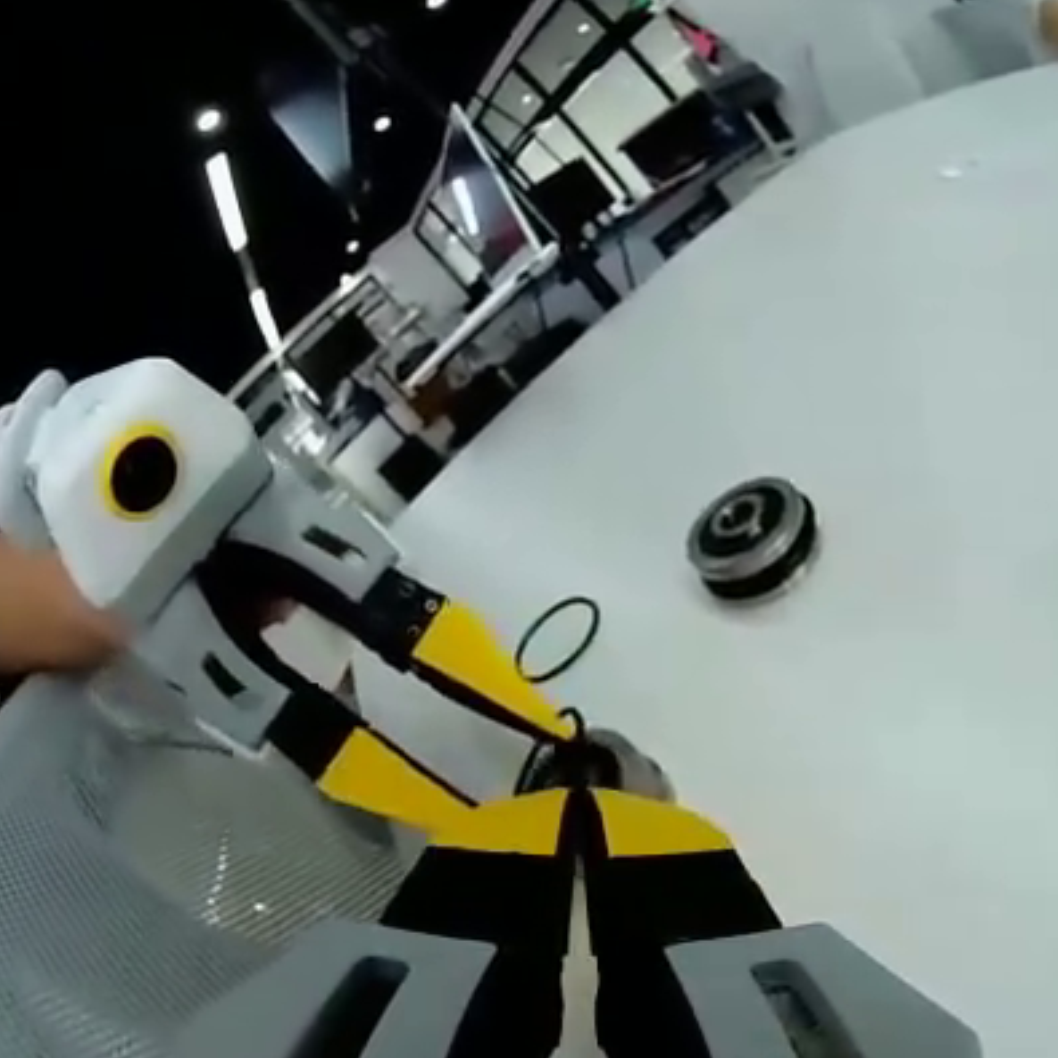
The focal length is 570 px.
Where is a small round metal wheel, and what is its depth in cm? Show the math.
Location: (756, 534)
Opposite edges: (707, 586), (799, 493)
Span in the image = √((799 − 707)² + (586 − 493)²) = 131 px
True span ≈ 4.1 cm
Depth = focal length × true span / span in the image = 570 × 4.1 / 131 = 17.8 cm
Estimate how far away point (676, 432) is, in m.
0.299
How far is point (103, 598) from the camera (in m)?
0.110
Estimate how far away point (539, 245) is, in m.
0.627
